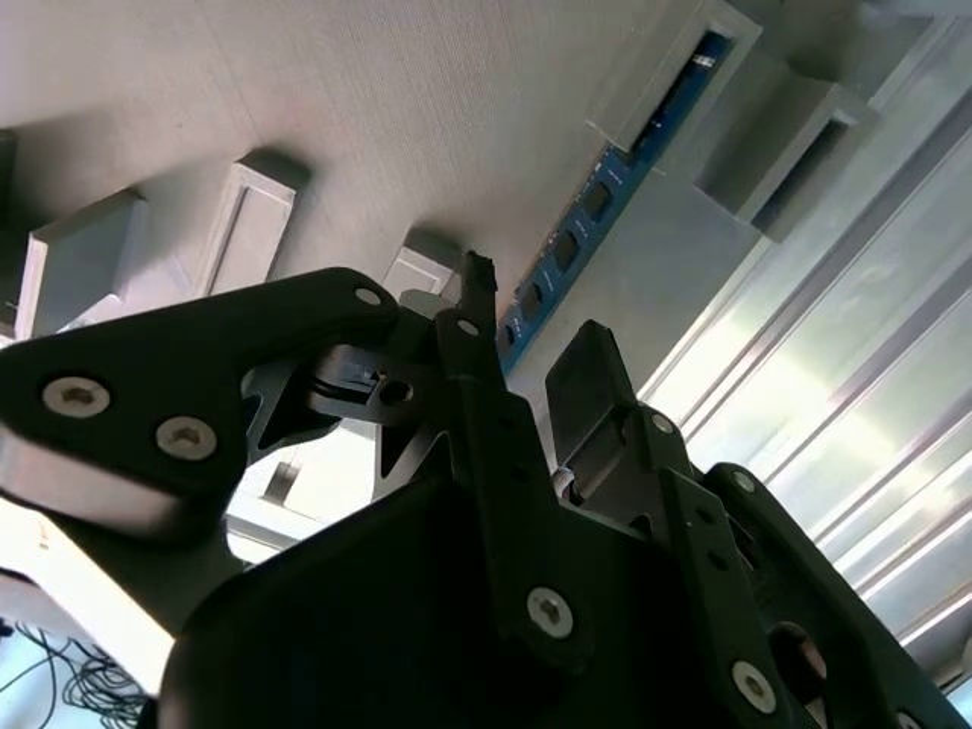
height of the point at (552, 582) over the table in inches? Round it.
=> 5 inches
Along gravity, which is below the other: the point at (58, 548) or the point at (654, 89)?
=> the point at (654, 89)
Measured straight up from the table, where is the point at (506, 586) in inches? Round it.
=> 5 inches
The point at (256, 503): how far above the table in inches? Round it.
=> 0 inches
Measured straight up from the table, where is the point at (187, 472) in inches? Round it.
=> 5 inches
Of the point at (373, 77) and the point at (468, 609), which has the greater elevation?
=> the point at (468, 609)
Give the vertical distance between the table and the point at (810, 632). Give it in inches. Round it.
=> 4 inches
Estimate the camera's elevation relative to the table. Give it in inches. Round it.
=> 7 inches
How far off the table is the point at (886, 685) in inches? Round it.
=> 5 inches
